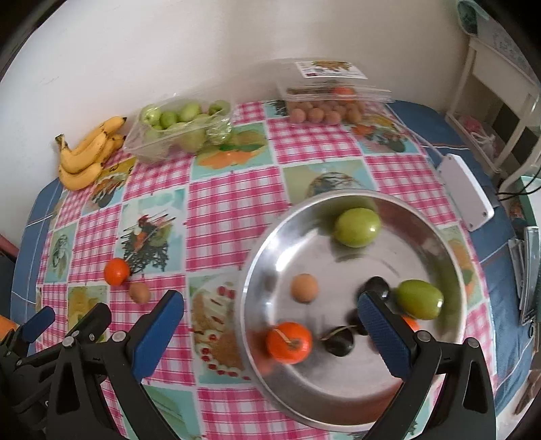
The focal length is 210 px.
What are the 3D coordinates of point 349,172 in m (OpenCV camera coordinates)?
(0.104, -0.079, 0.250)

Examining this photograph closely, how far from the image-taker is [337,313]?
0.181 m

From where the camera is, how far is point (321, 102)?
0.298 metres

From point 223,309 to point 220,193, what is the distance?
13.9 cm

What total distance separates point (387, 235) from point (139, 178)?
0.367 m

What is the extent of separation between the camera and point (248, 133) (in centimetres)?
30.5

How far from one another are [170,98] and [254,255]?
326 millimetres

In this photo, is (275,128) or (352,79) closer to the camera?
(352,79)

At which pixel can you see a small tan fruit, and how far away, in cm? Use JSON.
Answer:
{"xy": [304, 287], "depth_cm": 17.6}

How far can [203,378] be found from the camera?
0.160 metres

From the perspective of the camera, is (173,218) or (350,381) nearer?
(350,381)

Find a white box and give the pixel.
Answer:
(468,193)

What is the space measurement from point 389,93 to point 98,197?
52.2 centimetres

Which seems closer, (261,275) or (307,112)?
(261,275)

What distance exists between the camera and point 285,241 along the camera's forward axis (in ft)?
0.659

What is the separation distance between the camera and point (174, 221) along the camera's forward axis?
24.1 cm

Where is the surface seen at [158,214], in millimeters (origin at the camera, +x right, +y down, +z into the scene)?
(-149, -25, 249)

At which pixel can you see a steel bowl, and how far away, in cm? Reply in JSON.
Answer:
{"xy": [271, 244], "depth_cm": 18.9}

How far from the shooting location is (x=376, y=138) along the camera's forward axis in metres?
0.276

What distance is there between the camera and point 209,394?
0.497 ft
